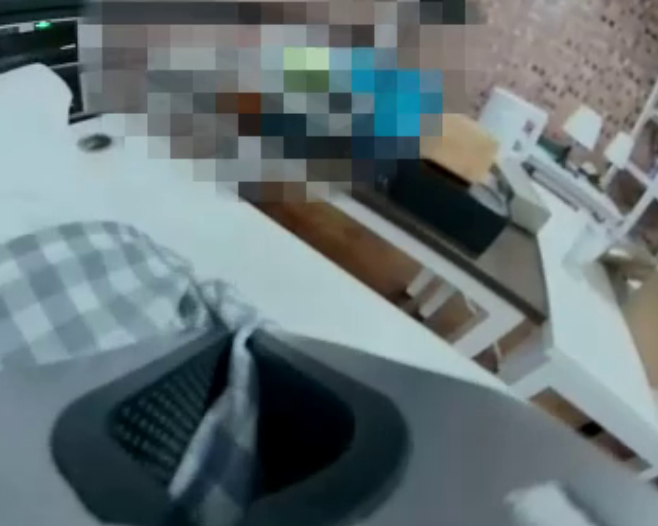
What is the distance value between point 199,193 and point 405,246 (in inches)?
14.77

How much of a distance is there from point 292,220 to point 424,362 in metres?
1.36

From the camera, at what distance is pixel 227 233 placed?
32.4cm

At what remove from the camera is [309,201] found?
68.89 inches

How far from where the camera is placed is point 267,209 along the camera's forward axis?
1.58 meters

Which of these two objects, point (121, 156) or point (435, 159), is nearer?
point (121, 156)

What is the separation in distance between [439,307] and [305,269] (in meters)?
1.35

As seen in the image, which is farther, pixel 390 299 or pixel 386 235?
pixel 390 299

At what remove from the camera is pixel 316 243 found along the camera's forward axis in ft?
5.14

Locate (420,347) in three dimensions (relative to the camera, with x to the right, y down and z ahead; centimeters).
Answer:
(10.2, 9.4, 33.3)

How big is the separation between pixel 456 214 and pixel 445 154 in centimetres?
10.4

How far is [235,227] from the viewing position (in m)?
0.34

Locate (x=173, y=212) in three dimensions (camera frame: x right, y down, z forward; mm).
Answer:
(-188, -56, 308)

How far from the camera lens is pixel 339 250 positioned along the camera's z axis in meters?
1.59

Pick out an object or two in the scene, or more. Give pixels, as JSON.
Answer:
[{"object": "checked pillowcase", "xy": [16, 290]}]

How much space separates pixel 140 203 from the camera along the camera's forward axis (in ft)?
0.97

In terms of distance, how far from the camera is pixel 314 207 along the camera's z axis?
1.74 meters

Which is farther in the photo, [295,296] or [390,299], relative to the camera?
[390,299]
